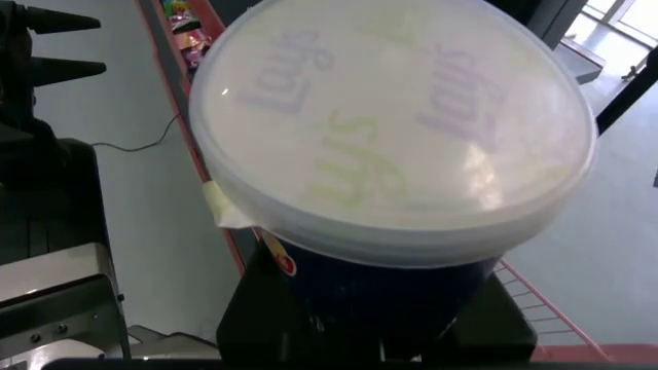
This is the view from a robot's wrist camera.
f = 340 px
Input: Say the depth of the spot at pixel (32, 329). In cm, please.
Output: 38.2 cm.
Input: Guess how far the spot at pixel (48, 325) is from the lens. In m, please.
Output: 0.387 m.
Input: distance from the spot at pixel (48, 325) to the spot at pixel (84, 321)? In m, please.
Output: 0.034 m.
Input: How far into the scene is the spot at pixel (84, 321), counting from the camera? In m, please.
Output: 0.400 m.
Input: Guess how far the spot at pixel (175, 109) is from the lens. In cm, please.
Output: 163.1 cm.
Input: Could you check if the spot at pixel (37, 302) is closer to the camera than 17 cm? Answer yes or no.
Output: No.
